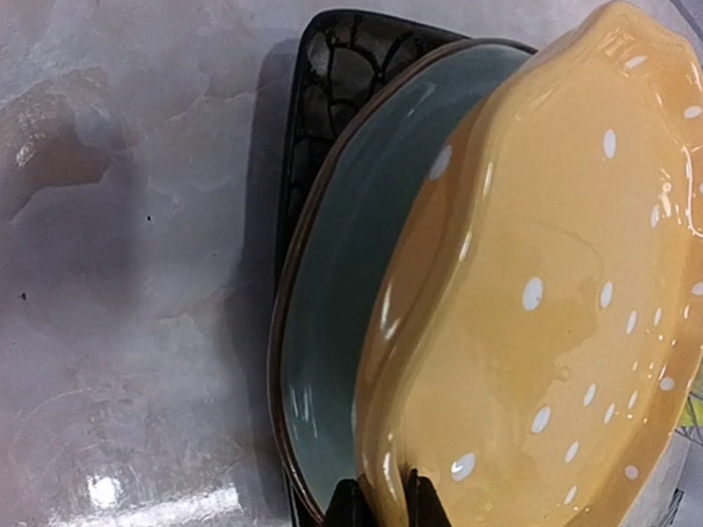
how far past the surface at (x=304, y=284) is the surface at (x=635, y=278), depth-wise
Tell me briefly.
Around 1.2 in deeper.

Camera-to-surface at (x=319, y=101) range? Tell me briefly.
4.6 in from the camera.

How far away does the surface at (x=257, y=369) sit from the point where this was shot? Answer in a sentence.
The depth is 5.7 in.

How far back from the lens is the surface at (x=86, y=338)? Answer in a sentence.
I'd estimate 4.4 in.

